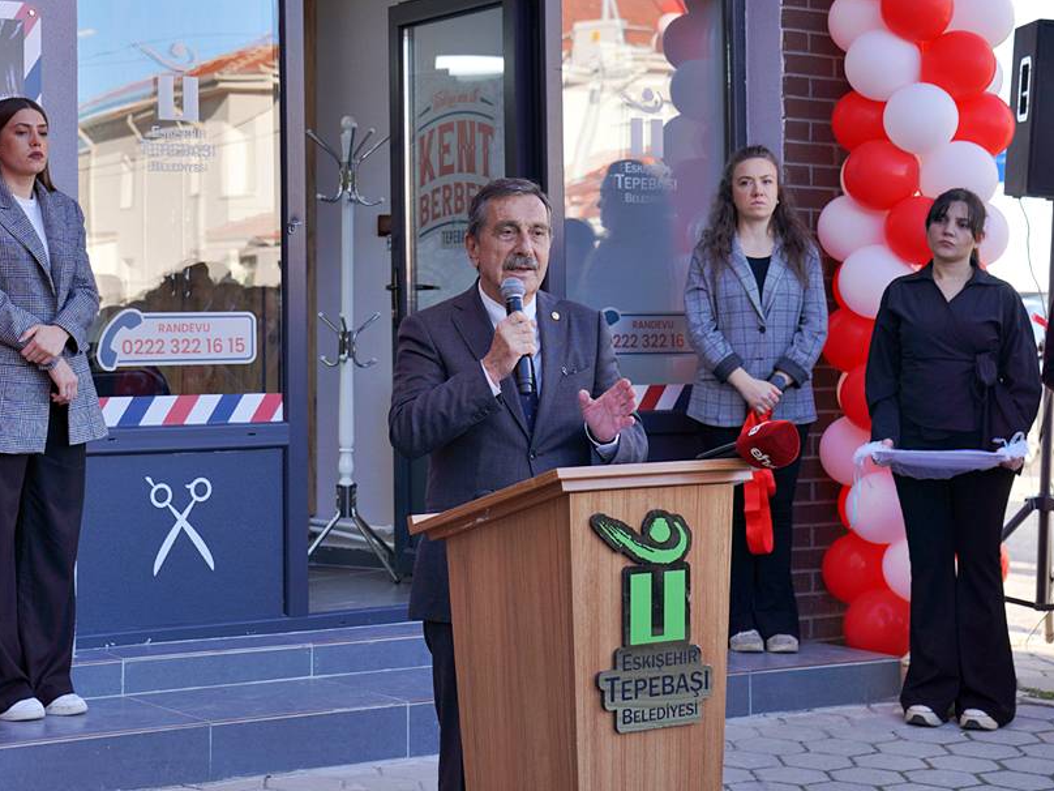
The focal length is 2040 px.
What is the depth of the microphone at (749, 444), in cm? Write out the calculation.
Edges: (697, 458), (805, 434)
Physical size across the line of sight ≈ 23.0 cm
Apparent size = √((805 - 697)² + (458 - 434)²) = 111 px
Distance = focal length · physical size / apparent size = 2040 · 23.0 / 111 = 422.7 cm
